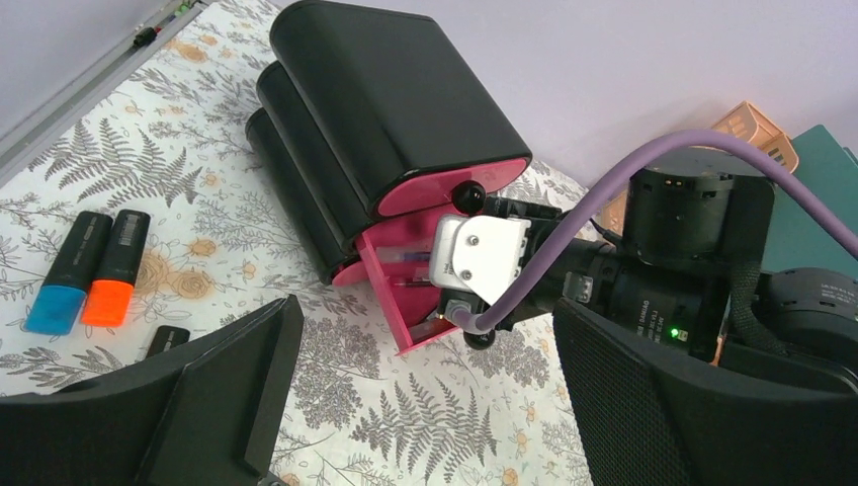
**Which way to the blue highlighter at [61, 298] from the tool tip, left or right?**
Left.

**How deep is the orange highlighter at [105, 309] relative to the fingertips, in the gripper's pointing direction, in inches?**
4 in.

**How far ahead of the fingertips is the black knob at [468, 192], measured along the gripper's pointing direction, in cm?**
20 cm.

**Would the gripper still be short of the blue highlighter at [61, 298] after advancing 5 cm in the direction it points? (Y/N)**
Y.

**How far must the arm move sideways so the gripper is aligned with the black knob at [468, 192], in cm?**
Right: 3 cm.

